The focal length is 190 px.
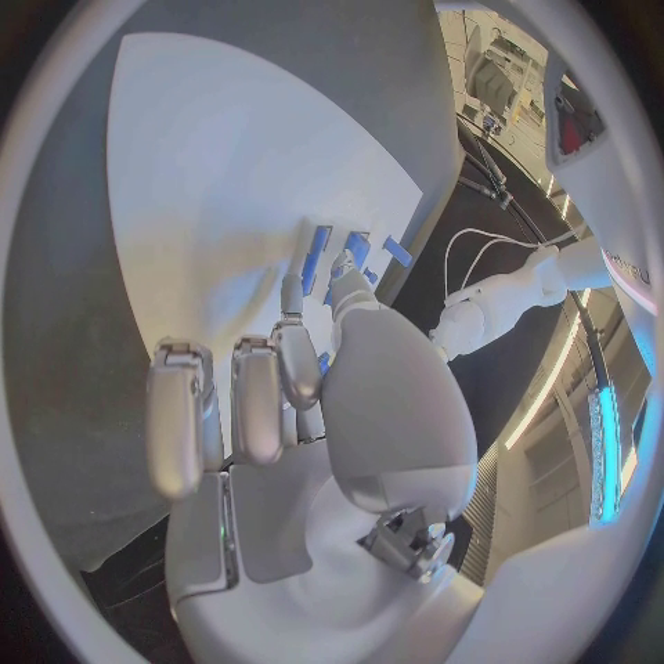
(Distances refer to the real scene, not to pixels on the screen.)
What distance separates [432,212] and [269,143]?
529 millimetres

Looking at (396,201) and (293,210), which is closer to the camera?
(293,210)

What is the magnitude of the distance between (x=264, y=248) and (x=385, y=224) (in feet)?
0.61

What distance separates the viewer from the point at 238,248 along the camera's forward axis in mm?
97

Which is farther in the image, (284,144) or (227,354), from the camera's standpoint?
(227,354)

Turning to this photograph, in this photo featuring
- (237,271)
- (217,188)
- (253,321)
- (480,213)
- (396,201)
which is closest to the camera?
(217,188)

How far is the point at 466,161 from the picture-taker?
0.51 metres

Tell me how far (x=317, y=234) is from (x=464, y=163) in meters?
0.85

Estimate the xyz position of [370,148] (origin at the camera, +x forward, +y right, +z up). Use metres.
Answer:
(0.126, 0.037, 0.122)

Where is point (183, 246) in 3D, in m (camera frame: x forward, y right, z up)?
(0.070, -0.068, 0.032)

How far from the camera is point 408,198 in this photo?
0.25 m

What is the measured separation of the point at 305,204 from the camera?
0.12 m

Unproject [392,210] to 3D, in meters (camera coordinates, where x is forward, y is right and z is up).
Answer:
(0.225, 0.090, 0.131)

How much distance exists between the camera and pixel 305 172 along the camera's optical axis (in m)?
0.10

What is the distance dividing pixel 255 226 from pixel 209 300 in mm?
45

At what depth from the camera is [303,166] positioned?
96mm

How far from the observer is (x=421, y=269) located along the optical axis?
0.72 meters

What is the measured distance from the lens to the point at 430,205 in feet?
1.27

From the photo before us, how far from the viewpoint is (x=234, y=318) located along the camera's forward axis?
126 millimetres

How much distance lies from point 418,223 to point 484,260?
45.5cm

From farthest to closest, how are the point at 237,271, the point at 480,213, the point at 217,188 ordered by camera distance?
the point at 480,213 → the point at 237,271 → the point at 217,188

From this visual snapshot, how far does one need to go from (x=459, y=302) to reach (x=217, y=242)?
43.3cm

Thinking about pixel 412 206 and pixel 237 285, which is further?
pixel 412 206
